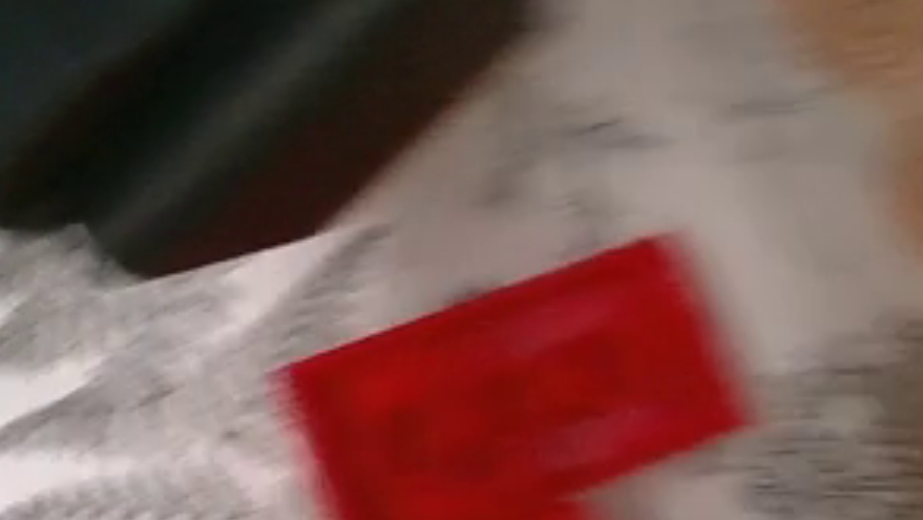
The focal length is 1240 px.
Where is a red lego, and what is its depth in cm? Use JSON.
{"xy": [455, 420], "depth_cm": 18.0}
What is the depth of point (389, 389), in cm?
18.0
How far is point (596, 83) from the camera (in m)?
0.217
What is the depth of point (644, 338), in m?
0.185
